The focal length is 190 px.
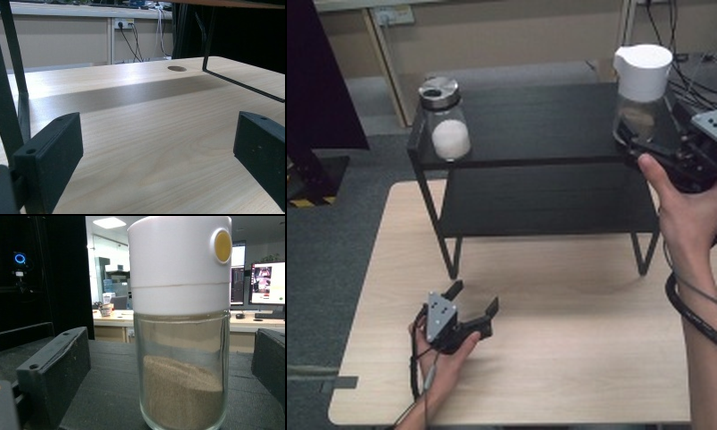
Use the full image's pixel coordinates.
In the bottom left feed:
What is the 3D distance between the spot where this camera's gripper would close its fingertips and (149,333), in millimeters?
11

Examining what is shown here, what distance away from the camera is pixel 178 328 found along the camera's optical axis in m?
0.10

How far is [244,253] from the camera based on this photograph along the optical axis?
319.0 centimetres

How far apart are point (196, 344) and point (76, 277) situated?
1.34 meters

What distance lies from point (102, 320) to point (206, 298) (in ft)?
5.39

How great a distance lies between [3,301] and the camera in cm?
116.0

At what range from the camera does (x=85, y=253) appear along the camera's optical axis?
1.27m

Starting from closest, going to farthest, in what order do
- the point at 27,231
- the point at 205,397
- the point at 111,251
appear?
the point at 205,397 → the point at 27,231 → the point at 111,251

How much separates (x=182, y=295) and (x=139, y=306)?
0.03 m

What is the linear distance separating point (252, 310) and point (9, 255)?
185.7 cm

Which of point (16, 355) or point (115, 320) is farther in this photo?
point (115, 320)

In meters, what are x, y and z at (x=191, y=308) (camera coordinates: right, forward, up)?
(0.025, 0.100, 0.008)

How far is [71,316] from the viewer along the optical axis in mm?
1384

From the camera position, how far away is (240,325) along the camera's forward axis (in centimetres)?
128.4

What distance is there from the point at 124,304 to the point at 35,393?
3.70 m

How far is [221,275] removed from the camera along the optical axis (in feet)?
0.34

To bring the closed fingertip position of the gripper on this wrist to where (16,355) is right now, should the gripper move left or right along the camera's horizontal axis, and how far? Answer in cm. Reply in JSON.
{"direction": "left", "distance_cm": 21.4}

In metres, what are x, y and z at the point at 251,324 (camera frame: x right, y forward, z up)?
(0.737, 1.265, -0.009)

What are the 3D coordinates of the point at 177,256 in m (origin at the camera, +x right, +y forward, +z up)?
(0.018, 0.096, 0.033)

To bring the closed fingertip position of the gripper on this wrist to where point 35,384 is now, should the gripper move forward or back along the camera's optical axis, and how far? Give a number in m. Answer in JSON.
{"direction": "back", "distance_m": 0.048}

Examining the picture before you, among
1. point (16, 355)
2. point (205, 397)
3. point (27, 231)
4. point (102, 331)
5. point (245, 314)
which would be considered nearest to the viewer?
point (205, 397)

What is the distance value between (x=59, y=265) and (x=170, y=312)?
4.636ft

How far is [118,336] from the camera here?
174.5cm

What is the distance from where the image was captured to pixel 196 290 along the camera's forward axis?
0.324 feet

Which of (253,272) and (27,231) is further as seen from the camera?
(253,272)

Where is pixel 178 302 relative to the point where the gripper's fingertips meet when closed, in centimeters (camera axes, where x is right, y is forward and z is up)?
(0.4, -1.2, 2.0)
